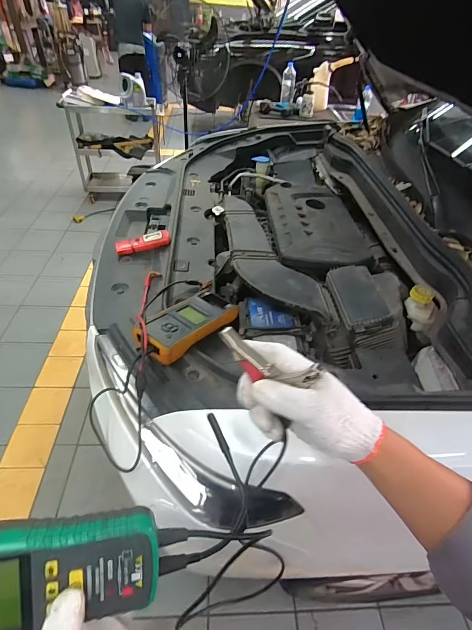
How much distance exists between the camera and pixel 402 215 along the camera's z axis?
44.00 inches

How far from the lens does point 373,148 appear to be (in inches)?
67.44

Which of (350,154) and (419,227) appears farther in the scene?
(350,154)

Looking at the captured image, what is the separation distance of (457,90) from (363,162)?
0.380 meters

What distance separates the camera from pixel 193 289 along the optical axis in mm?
909

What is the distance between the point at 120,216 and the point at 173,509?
95.6 cm

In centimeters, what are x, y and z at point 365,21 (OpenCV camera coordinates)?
(61.9, -139.9, 161.0)

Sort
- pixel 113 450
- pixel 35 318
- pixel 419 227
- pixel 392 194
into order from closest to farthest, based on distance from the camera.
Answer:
pixel 113 450 → pixel 419 227 → pixel 392 194 → pixel 35 318

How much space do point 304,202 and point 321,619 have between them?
157.5 cm

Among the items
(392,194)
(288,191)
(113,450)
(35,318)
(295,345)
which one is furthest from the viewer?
(35,318)

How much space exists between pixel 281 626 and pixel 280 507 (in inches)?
40.24

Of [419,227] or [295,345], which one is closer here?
[295,345]

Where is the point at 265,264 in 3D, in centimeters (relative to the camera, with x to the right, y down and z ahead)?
(8.1, -14.0, 94.2)

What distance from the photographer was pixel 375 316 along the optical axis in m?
0.832

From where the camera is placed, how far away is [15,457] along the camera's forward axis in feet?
4.981

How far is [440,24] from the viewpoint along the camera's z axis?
1249 mm

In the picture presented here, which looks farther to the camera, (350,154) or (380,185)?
(350,154)

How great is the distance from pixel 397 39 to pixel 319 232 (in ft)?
3.340

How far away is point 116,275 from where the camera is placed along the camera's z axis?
951 mm

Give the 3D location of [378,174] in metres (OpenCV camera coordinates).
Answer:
(0.562, -0.554, 1.336)

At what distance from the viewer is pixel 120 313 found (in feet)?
2.748

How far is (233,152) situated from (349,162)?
1.823ft

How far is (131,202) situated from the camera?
1291 millimetres
